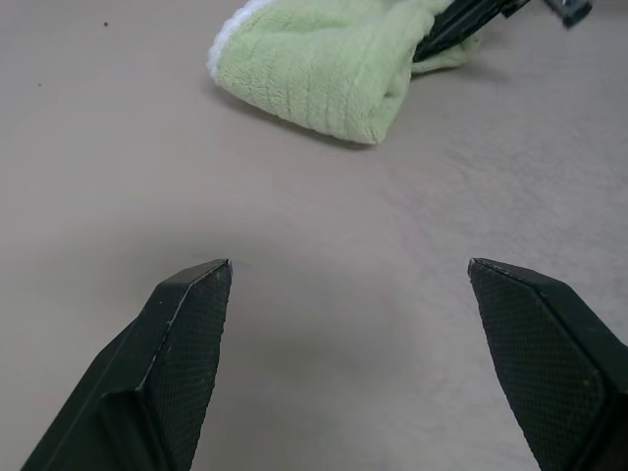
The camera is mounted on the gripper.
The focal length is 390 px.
Seen from the camera, the towel at x=315, y=70 lies at a depth of 7.6 inches.
Seen from the camera, the spot at x=463, y=57 lies at a depth of 9.2 inches.
Seen from the camera, the spot at x=569, y=233 lies at a depth of 6.8 inches.
